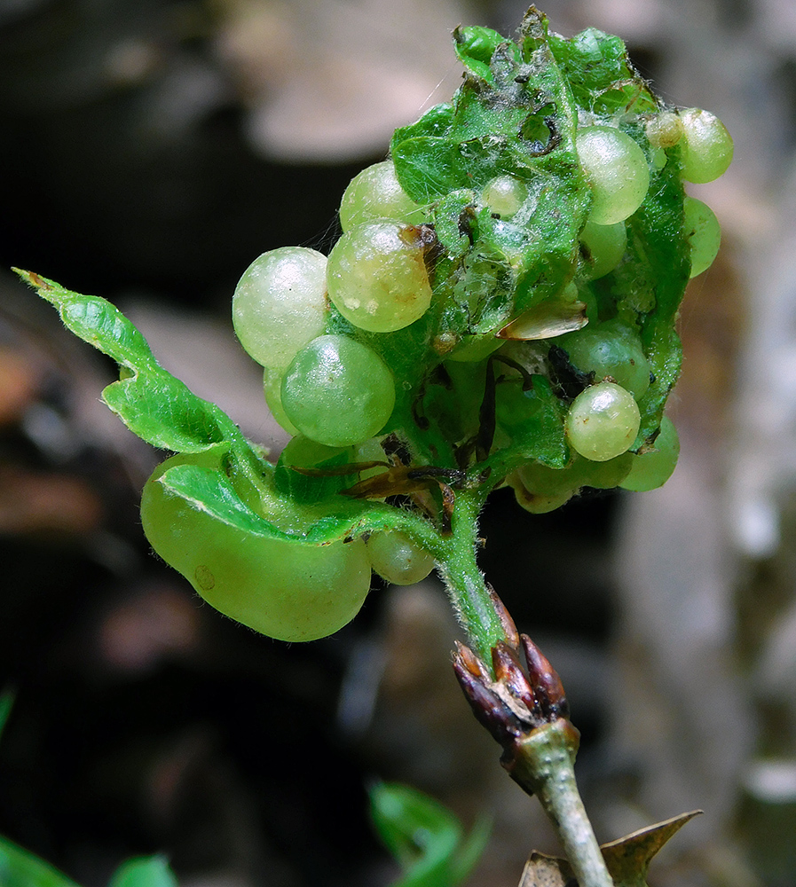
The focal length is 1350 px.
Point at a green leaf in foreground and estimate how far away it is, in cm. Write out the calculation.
Pixel: (208, 436)
Endpoints: (17, 270), (432, 543)
Apparent size = √((432 - 17)² + (543 - 270)²) = 497 px
True size ≈ 2.5 cm
Distance = focal length · true size / apparent size = 1350 · 2.5 / 497 = 6.8 cm
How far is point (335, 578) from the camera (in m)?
0.07
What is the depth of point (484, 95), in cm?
6.7
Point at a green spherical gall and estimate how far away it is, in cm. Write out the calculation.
Pixel: (256, 567)
Endpoints: (141, 514), (356, 613)
Apparent size = √((356 - 141)² + (613 - 514)²) = 237 px
True size ≈ 1.1 cm
Distance = focal length · true size / apparent size = 1350 · 1.1 / 237 = 6.3 cm
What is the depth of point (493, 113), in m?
0.07
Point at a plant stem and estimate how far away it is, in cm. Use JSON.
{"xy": [469, 576], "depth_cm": 6.5}
